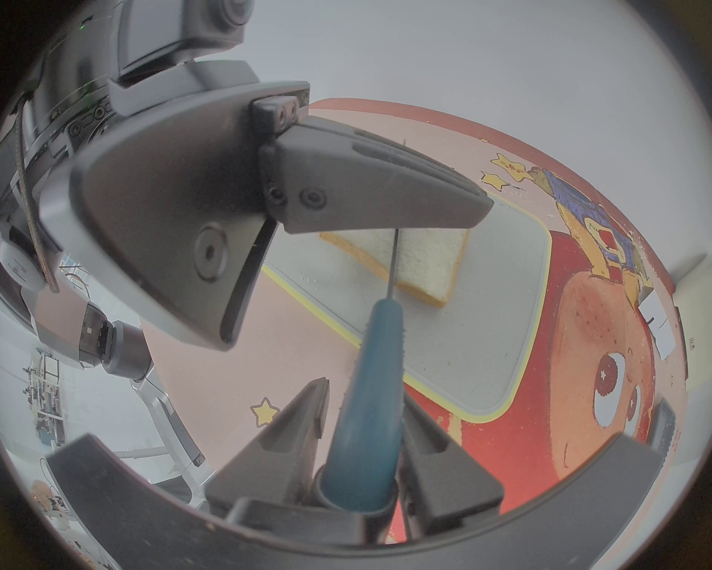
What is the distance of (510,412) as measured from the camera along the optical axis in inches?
3.42

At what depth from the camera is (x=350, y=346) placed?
118 mm

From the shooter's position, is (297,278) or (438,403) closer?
(438,403)

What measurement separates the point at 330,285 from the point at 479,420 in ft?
0.422

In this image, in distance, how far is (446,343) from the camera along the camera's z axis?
110 mm

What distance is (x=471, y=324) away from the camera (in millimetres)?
112

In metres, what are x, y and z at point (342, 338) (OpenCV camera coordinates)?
(-0.009, 0.034, 0.120)

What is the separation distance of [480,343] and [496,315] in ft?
0.079

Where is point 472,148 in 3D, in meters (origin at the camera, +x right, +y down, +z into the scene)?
(0.169, -0.198, 0.216)

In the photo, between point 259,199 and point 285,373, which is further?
point 285,373

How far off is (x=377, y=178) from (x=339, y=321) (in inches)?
3.73

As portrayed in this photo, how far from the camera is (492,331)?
0.355ft

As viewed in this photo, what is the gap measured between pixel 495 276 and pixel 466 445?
0.380 feet

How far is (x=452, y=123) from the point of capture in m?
0.263

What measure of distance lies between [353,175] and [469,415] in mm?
130

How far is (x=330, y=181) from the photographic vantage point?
1.73 inches

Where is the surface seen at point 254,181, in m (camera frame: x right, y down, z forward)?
(-0.026, -0.026, 0.042)

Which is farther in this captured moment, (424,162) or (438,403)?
(438,403)

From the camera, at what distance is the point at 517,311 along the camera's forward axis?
111 millimetres

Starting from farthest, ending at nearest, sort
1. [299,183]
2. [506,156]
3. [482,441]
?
1. [506,156]
2. [482,441]
3. [299,183]

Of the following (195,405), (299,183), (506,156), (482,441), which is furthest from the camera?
(506,156)

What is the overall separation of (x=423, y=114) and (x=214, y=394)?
507 mm

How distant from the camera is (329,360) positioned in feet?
0.377
